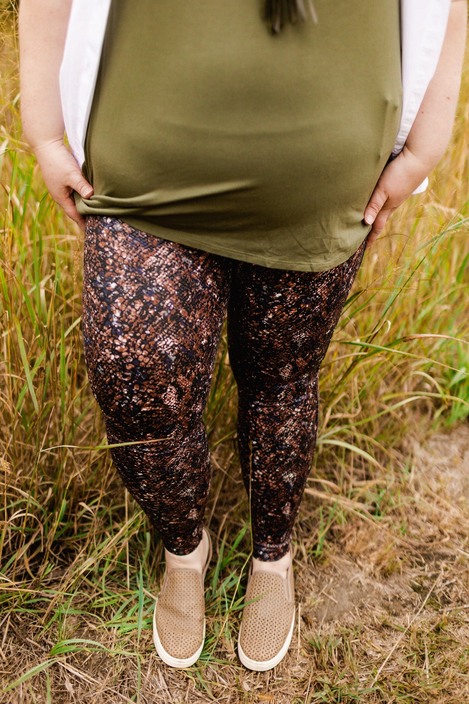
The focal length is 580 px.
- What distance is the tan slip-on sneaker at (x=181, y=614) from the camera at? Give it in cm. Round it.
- Estimated at 98 cm.
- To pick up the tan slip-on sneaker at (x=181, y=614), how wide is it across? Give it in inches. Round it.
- I'd put it at 3 in.
